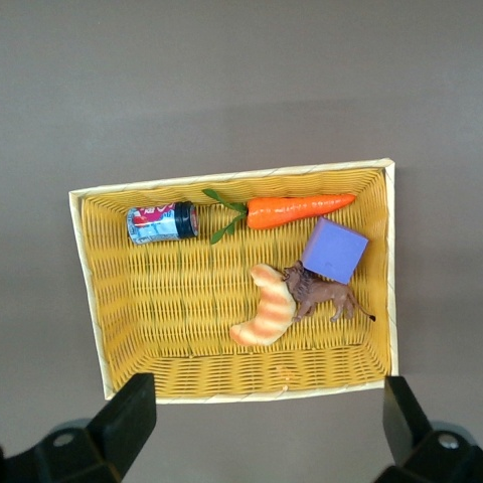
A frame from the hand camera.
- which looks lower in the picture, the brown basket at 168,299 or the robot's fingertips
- The robot's fingertips
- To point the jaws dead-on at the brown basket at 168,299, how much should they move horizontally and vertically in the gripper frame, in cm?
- Left 16.9 cm / down 6.3 cm
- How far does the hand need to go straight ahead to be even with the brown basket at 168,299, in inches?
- Around 14.9 in
